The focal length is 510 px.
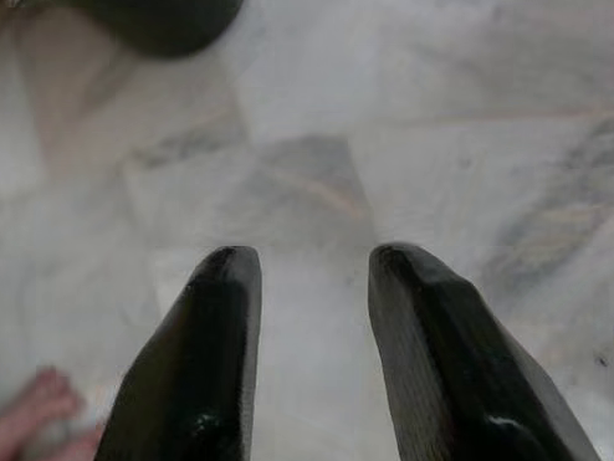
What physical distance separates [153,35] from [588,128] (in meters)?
0.605

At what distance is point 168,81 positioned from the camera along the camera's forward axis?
0.797 meters

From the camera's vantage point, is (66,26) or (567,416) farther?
(66,26)

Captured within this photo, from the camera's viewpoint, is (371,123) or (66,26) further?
(66,26)

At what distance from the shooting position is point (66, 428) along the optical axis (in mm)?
752

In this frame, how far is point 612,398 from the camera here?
60.6 centimetres

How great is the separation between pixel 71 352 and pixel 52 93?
16.81 inches

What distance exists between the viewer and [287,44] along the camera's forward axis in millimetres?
766

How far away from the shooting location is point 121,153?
791 mm

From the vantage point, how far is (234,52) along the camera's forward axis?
0.787 meters

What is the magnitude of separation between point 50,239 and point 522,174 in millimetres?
708

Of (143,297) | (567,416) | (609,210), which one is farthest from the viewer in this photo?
(143,297)

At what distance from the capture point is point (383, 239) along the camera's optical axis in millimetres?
672

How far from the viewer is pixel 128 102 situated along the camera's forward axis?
80.0 centimetres

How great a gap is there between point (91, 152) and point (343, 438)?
0.578 metres

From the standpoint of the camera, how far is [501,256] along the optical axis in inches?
25.38

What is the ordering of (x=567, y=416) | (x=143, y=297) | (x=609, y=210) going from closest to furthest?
(x=567, y=416) → (x=609, y=210) → (x=143, y=297)

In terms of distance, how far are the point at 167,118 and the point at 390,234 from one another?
397mm

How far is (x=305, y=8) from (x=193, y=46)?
7.23 inches

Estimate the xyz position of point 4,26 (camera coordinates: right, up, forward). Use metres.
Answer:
(-0.517, 0.349, 0.826)

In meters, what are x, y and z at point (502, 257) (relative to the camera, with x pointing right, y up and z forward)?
(0.244, -0.034, 0.644)

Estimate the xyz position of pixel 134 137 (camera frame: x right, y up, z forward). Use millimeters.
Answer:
(-276, 150, 792)

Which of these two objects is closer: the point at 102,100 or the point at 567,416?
the point at 567,416
